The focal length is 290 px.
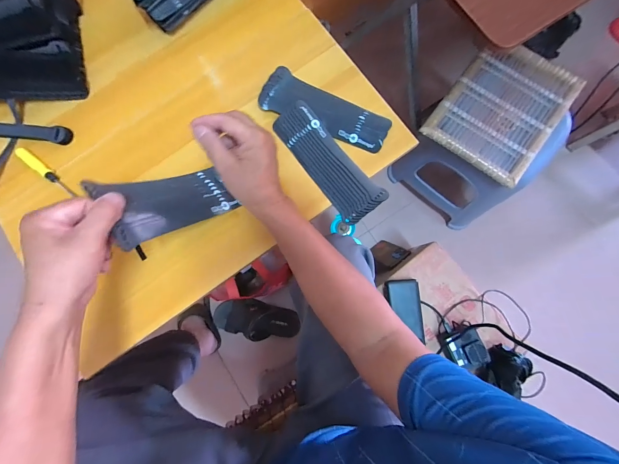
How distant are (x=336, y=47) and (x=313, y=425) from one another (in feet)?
1.976

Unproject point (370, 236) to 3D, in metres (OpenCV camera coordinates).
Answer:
(0.195, 0.016, 0.931)

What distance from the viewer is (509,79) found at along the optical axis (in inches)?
25.40

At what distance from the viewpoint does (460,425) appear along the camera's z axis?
0.242 m

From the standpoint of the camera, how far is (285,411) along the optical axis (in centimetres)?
55.6

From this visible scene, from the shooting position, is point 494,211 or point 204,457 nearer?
point 204,457

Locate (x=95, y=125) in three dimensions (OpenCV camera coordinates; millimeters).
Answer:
(-354, -176, 479)

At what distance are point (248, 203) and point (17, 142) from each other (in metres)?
0.422

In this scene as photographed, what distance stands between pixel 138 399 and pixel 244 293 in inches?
17.47

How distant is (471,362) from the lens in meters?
0.597

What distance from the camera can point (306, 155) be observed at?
1.473ft

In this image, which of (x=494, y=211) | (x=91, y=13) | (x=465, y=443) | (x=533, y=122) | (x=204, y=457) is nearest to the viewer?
(x=465, y=443)

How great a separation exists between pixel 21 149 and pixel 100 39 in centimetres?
22.1

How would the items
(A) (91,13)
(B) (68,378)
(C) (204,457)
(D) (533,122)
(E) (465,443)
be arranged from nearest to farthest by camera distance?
(E) (465,443), (B) (68,378), (C) (204,457), (A) (91,13), (D) (533,122)

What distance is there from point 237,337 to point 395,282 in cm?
51.8

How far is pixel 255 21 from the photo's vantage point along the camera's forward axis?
477 millimetres

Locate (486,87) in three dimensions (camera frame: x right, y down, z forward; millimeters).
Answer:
(394, -322, 645)

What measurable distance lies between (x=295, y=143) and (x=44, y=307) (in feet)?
1.150

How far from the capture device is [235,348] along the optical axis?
2.907 ft

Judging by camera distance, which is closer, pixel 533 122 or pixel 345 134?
pixel 345 134

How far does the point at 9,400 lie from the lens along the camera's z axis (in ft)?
0.771

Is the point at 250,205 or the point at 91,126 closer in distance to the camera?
the point at 250,205

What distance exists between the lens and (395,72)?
0.883 meters
